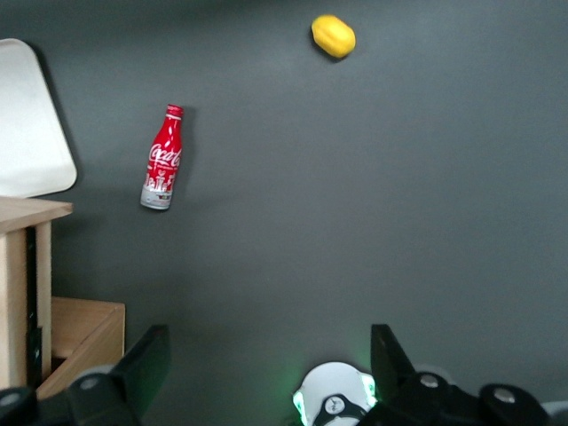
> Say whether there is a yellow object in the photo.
Yes, there is a yellow object near the top.
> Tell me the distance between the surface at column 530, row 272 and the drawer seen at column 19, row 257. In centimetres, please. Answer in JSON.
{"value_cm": 94.9}
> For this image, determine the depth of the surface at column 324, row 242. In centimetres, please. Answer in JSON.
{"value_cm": 71.6}
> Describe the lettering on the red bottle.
White, flowing cursive script
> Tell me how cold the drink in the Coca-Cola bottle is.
I can't tell the drink's temperature from a photo.
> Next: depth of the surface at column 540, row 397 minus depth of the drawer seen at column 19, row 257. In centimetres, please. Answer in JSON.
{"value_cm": 41.7}
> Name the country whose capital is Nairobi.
Kenya
